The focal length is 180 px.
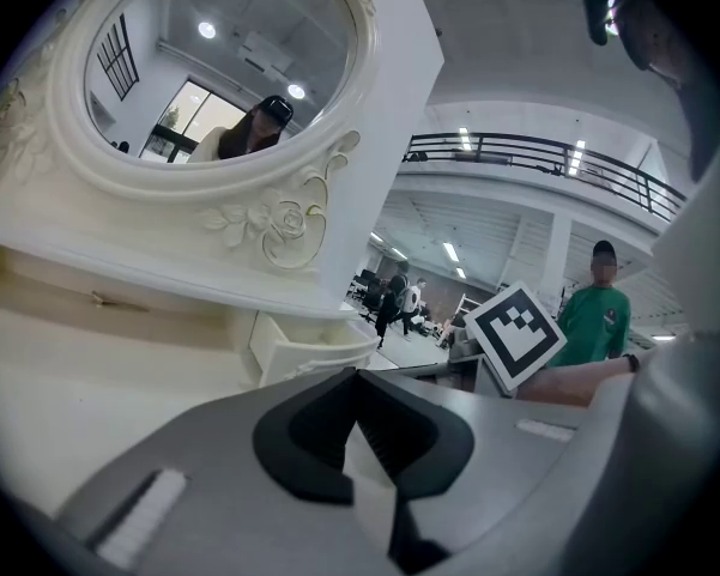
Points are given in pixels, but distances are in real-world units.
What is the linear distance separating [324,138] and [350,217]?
19.1 cm

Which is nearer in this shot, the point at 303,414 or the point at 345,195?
the point at 303,414

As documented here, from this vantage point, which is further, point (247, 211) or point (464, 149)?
point (464, 149)

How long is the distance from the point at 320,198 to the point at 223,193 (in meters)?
0.171

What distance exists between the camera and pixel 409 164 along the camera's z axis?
2.458 m

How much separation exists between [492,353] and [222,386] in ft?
0.830

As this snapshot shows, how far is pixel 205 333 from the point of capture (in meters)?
0.203

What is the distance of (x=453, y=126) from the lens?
9.145 ft

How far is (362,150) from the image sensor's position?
0.360 meters

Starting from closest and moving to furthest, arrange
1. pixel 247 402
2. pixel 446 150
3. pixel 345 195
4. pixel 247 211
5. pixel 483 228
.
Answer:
pixel 247 402 < pixel 247 211 < pixel 345 195 < pixel 446 150 < pixel 483 228

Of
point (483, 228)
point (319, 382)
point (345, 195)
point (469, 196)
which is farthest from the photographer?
point (483, 228)

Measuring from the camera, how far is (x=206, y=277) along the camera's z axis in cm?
15.8

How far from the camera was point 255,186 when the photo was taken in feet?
0.724

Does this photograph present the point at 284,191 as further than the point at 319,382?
Yes

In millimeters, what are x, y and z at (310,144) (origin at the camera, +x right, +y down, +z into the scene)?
(-81, -240, 247)

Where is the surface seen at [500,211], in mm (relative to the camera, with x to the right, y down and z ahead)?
(1953, -1049, 2045)

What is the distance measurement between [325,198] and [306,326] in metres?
0.239

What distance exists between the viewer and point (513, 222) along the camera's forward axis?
2185 mm

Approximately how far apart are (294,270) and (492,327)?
1.038ft

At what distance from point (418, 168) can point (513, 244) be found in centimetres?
209.5

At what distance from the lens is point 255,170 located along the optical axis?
0.680 feet

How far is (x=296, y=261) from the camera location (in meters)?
0.327

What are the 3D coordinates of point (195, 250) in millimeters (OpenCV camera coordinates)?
(-234, -52, 201)
